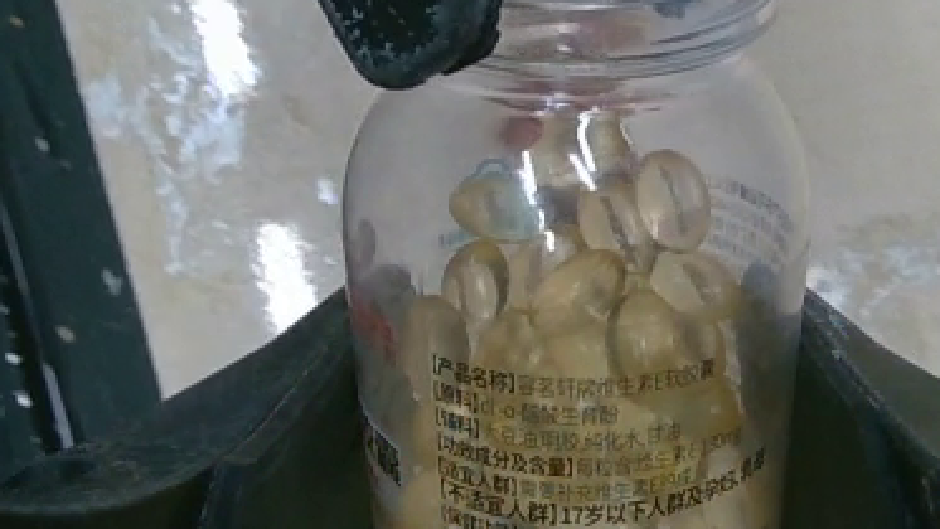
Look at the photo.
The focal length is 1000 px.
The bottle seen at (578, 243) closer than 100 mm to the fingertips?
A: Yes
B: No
A
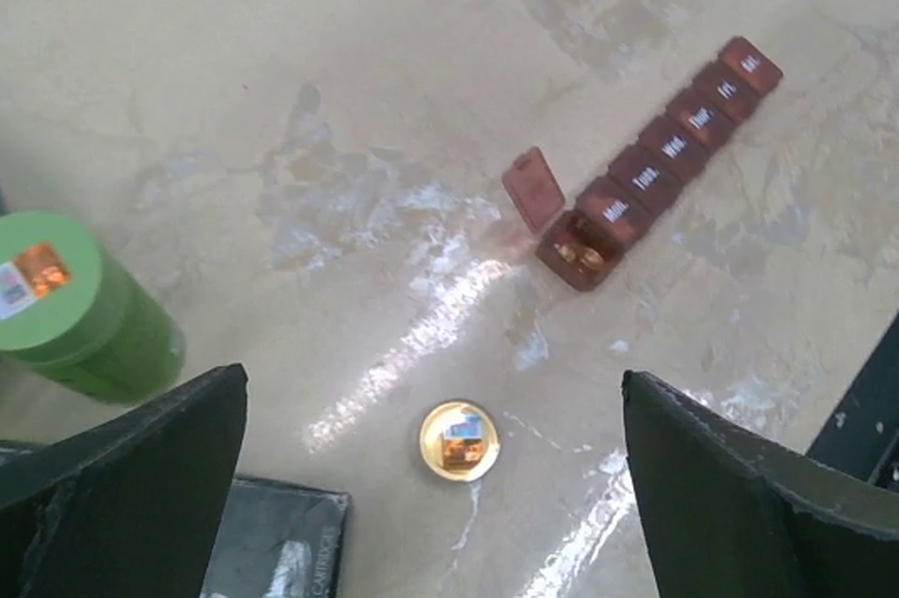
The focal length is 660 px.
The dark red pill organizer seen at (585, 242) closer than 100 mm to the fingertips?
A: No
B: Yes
A
